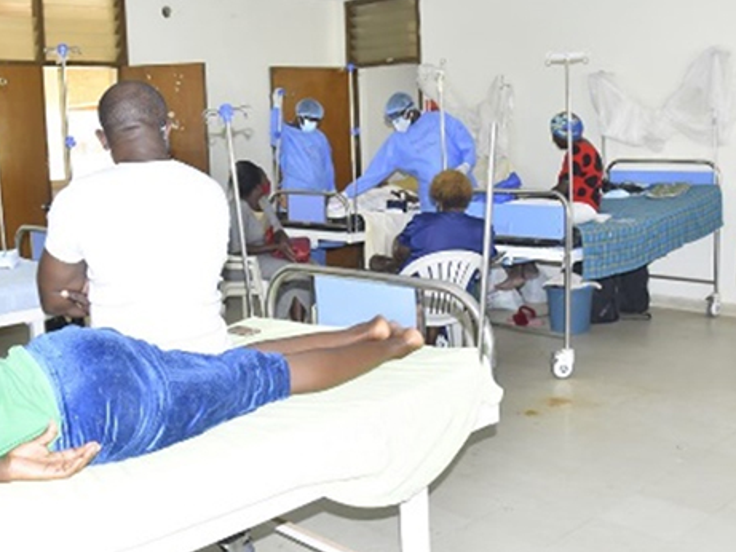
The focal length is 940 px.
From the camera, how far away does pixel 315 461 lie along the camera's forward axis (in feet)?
6.07

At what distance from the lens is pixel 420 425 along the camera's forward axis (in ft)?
6.93

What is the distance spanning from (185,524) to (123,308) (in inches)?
25.6

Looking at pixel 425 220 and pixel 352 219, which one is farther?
pixel 352 219

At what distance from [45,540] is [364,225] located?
409cm

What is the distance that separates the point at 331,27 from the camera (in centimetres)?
896

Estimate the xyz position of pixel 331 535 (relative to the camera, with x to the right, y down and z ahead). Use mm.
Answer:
(-121, 848, 3048)

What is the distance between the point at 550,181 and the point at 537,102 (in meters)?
0.62

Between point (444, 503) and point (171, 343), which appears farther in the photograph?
point (444, 503)

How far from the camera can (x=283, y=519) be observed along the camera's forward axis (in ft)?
9.96

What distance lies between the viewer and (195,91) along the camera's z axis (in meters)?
7.52

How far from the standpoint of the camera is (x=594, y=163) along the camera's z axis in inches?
211

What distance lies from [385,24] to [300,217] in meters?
3.37

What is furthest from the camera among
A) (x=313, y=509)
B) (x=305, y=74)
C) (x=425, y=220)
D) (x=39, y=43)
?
(x=305, y=74)

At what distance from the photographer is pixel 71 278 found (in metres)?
2.22

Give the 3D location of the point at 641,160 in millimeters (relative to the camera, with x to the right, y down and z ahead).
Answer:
(1915, -812, 6672)

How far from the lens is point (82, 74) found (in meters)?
9.26

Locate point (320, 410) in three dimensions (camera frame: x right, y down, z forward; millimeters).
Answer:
(-102, 287, 1984)

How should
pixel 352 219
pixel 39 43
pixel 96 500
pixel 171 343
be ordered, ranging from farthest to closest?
pixel 39 43, pixel 352 219, pixel 171 343, pixel 96 500

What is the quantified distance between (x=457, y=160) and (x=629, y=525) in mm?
3422

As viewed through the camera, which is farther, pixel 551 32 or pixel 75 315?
pixel 551 32

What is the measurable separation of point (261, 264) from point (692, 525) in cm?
265

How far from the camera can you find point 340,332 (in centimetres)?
236
